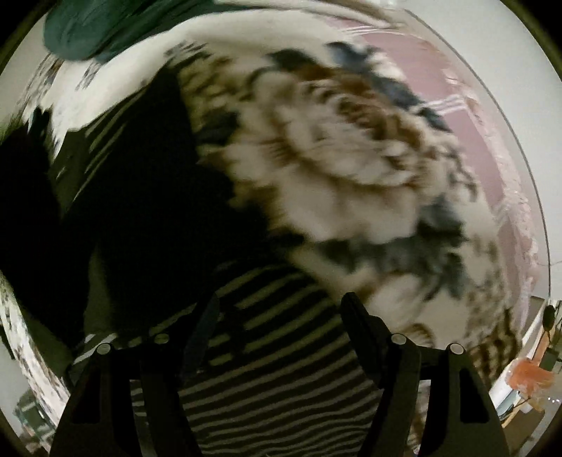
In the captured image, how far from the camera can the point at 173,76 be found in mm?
203

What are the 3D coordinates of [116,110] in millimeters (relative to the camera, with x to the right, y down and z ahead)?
(-240, -188, 202)

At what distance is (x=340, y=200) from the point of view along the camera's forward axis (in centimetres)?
19.4

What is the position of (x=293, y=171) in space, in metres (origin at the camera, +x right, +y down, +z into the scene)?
(0.010, -0.064, 0.194)

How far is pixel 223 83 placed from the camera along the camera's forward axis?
19.9cm

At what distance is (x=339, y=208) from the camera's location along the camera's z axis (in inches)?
7.65

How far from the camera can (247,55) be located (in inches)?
7.79

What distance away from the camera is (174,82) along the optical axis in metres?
0.20

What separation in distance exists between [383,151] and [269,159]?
11.6 cm

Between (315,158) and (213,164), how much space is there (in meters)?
0.10

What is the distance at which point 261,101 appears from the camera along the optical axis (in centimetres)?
19.5

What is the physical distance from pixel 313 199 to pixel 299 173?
27mm

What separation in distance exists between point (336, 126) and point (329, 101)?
3.3 centimetres

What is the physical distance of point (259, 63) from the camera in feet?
0.65

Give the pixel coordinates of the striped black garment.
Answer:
(281,369)
